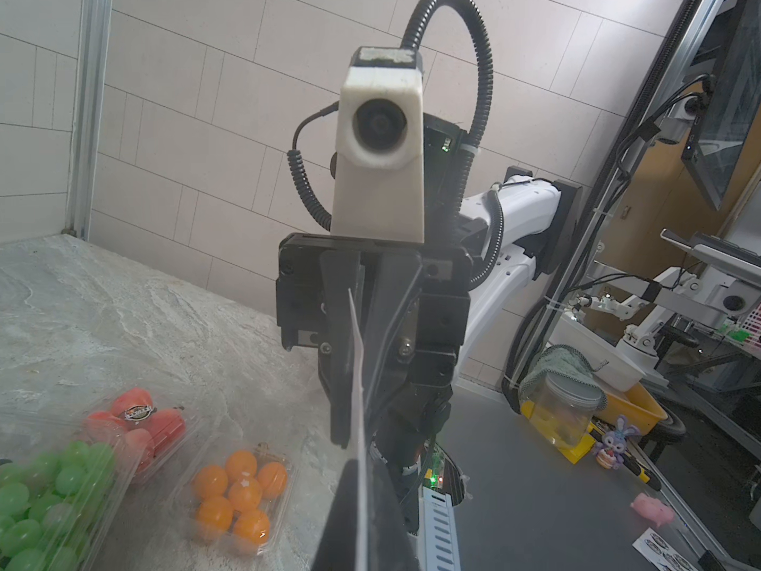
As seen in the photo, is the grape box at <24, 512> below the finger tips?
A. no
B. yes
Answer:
B
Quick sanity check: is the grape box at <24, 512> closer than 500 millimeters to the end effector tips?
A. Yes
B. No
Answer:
A
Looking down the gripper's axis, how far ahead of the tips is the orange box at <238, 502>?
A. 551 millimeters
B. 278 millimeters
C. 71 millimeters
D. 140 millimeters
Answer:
D
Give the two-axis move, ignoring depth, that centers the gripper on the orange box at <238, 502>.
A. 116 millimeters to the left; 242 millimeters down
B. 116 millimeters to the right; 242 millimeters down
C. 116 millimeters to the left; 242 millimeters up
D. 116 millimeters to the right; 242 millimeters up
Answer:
A
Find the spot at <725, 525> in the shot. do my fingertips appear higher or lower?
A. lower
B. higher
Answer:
B
